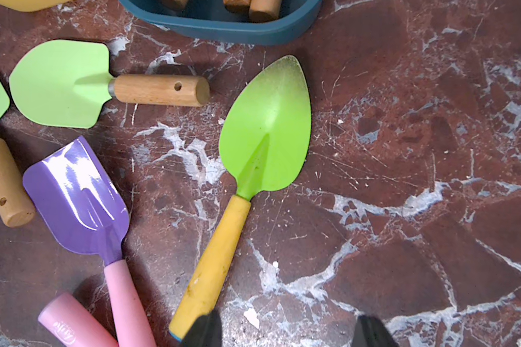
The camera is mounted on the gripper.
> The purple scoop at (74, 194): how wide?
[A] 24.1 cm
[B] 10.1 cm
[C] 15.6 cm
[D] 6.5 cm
D
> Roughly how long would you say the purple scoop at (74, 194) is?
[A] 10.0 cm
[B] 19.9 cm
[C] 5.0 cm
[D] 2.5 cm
A
